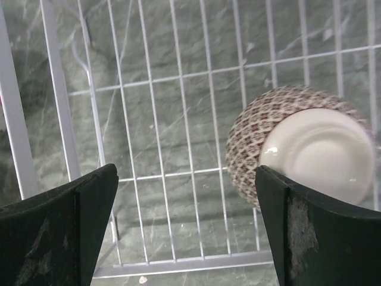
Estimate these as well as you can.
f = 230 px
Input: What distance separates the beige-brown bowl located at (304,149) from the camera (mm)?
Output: 139 mm from the camera.
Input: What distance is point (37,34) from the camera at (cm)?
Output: Maybe 25.1 cm.
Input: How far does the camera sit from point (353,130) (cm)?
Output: Approximately 13.6 cm.
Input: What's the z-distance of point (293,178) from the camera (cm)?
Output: I'd say 14.1 cm.
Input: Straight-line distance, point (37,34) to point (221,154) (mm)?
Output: Looks like 238 mm.
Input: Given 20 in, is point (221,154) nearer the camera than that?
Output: yep
